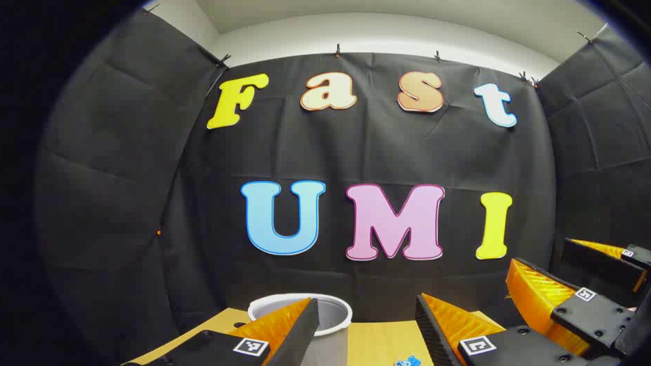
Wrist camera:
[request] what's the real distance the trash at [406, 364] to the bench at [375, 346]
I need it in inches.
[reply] 4.6
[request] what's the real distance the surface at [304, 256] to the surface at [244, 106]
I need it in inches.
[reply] 23.6
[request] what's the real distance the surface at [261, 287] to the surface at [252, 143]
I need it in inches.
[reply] 20.2
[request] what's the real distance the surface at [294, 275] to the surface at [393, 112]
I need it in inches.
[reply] 24.5
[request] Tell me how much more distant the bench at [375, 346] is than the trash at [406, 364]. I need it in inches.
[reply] 4.0
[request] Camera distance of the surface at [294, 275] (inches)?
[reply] 23.6
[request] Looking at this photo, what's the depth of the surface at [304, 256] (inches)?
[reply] 23.7
